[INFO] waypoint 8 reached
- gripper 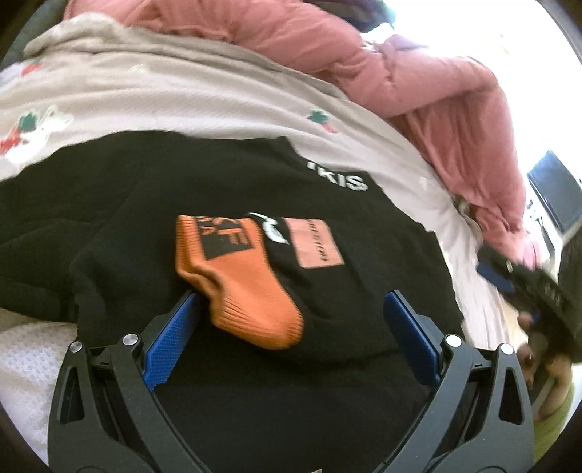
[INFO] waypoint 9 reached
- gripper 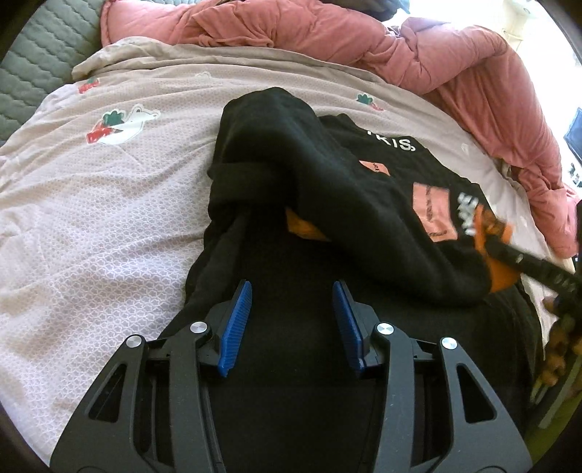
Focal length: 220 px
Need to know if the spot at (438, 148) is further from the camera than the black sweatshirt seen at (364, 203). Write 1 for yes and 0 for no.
1
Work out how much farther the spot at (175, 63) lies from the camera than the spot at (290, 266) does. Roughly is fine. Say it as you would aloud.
one hundred eighty-eight millimetres
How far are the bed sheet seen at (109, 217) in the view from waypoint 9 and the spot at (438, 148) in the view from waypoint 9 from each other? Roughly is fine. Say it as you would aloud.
four hundred seventy-eight millimetres
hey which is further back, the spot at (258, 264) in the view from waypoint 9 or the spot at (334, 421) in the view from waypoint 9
the spot at (258, 264) in the view from waypoint 9
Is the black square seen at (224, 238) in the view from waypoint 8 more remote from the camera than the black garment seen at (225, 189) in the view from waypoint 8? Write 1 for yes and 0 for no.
0
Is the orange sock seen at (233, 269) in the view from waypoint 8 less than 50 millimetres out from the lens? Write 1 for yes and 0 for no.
0
